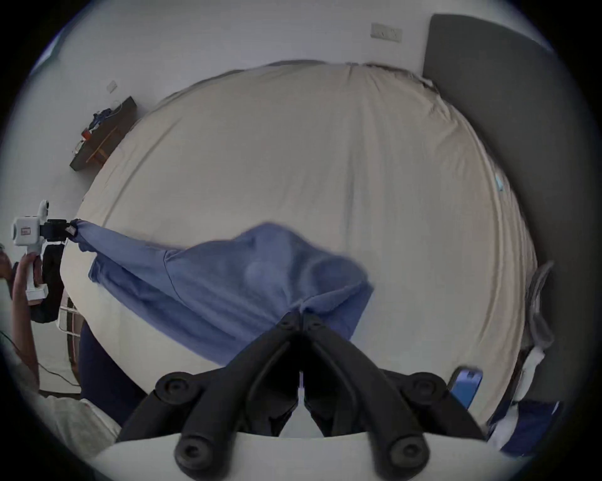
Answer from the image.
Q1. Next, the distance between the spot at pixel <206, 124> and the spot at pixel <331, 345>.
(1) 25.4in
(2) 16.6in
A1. 1

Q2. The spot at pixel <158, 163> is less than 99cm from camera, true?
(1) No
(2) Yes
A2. 2

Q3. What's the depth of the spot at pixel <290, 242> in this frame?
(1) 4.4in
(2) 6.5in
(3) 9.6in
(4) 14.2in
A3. 3

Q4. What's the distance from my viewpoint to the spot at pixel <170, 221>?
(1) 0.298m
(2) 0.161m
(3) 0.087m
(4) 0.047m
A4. 1

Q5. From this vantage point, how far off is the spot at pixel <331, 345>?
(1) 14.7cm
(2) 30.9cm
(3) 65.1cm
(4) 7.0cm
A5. 4

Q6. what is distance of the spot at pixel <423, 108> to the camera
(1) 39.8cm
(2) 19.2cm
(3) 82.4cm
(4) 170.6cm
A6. 1

